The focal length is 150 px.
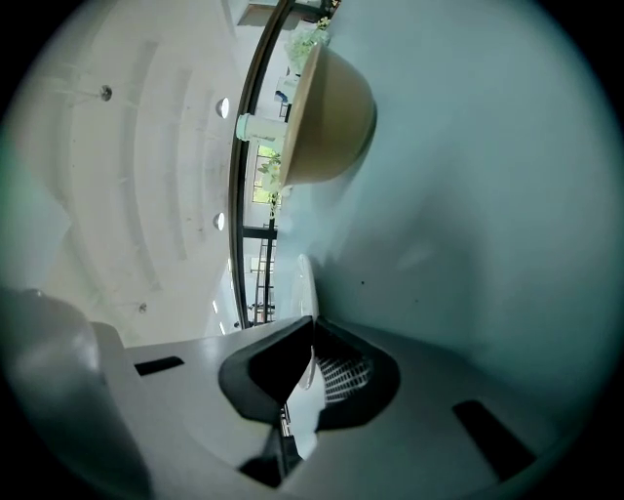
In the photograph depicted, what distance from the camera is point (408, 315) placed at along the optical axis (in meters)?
0.055

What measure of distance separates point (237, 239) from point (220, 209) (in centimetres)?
586.0

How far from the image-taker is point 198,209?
4042mm

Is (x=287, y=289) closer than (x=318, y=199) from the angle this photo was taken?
No

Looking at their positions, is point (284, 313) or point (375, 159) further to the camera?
point (284, 313)

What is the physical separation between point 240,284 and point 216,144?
18.596ft

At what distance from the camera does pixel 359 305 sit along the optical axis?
8.9cm

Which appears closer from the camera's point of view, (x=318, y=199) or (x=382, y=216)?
(x=382, y=216)

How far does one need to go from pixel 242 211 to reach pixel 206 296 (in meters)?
4.156

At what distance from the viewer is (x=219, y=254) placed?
15.997ft

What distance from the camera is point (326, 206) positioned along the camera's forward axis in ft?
0.489

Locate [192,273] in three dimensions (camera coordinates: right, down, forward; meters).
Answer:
(-3.625, 0.801, 3.690)

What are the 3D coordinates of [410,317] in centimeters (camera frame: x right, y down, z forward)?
(4.2, 3.0, 5.3)

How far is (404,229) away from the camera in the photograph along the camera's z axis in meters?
0.061

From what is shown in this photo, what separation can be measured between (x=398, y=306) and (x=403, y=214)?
0.043 metres

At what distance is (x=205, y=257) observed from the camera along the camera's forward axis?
438.6cm

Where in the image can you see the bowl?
(331, 117)

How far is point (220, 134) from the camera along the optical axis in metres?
3.969
